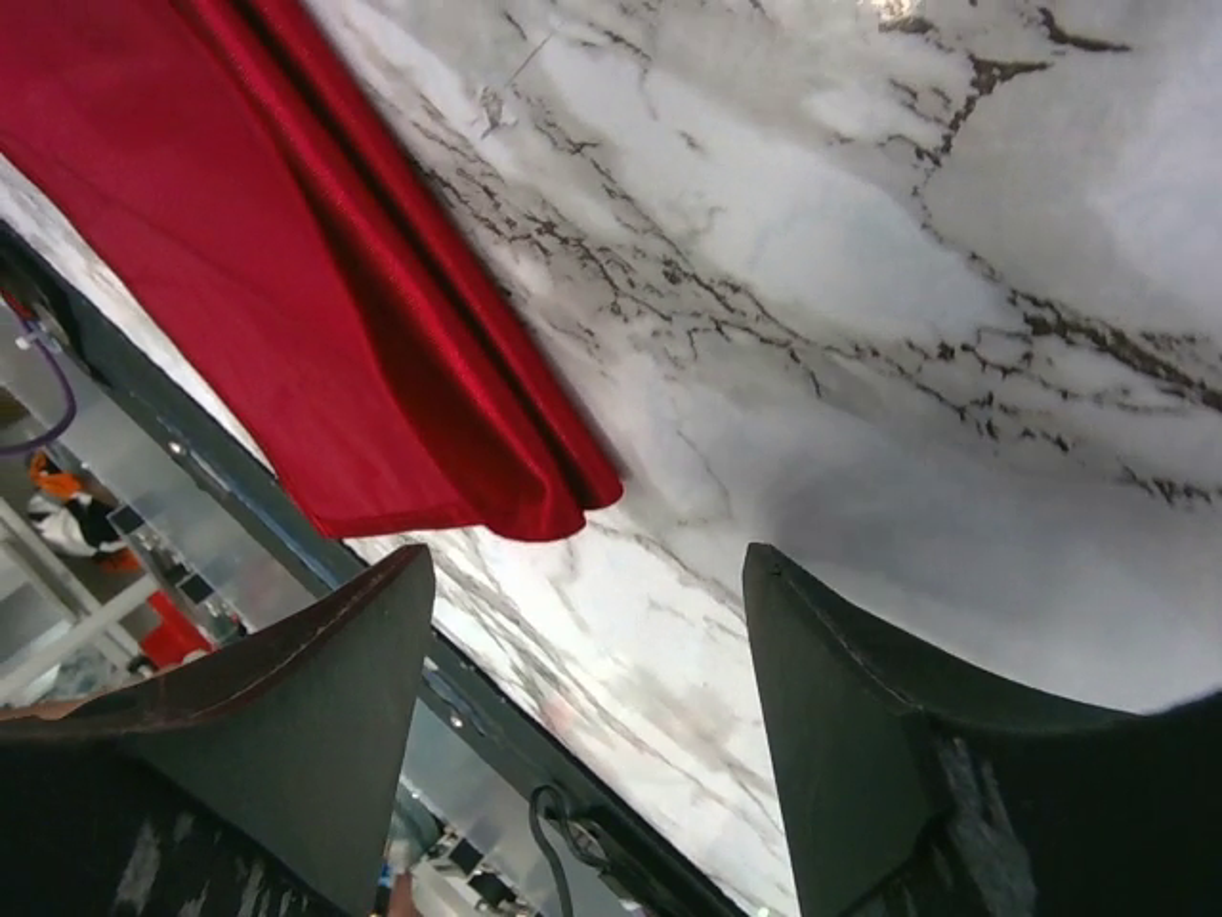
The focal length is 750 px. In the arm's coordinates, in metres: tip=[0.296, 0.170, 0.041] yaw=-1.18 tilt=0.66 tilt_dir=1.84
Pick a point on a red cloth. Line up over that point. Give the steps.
Red cloth: at (201, 134)
Going straight down, the gripper lands at: (660, 484)
Gap right in the image: about -0.140 m
Gap up in the image: about 0.045 m
Image right, in the arm's axes = (cos(yaw), sin(yaw)) = (cos(-1.18), sin(-1.18)) = (0.381, -0.925)
Image up, in the arm's axes = (-sin(yaw), cos(yaw)) = (0.925, 0.381)
Move = gap right * image right + gap up * image up = -0.140 * (0.381, -0.925) + 0.045 * (0.925, 0.381) = (-0.012, 0.147) m
New position = tip + move = (0.296, 0.170) + (-0.012, 0.147) = (0.284, 0.317) m
Length of the move = sqrt((-0.012)^2 + 0.147^2) = 0.147 m
Lined up already (within 0.02 m)? 0.147 >= 0.02, so no
